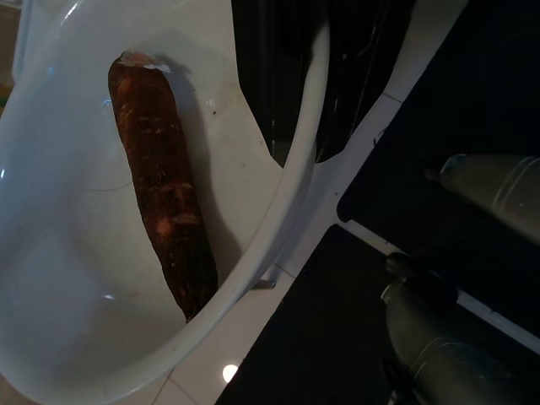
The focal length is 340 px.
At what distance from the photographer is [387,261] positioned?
91.7 centimetres

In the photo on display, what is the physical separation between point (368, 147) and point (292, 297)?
487mm

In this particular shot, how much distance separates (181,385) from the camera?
1.110 m

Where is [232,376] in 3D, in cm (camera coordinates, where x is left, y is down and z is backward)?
(12.1, 54.1, -106.3)

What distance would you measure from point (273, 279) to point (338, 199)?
0.308m

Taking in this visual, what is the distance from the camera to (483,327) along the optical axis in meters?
0.853

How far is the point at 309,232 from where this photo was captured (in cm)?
98.1

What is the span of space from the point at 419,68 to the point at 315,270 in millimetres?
623

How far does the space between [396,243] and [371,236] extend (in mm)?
69

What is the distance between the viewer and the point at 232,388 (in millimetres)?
1066

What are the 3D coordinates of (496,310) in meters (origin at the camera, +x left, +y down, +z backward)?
(-0.574, 0.262, -0.842)

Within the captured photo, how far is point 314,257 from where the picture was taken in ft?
3.209

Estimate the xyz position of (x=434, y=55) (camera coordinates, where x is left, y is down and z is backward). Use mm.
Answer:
(-439, -405, -888)

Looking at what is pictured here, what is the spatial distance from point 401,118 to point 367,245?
35.7cm

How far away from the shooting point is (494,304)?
84.3 centimetres

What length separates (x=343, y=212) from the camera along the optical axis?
0.949 m

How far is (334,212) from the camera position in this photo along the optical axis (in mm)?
959

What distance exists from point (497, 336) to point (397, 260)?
11.93 inches
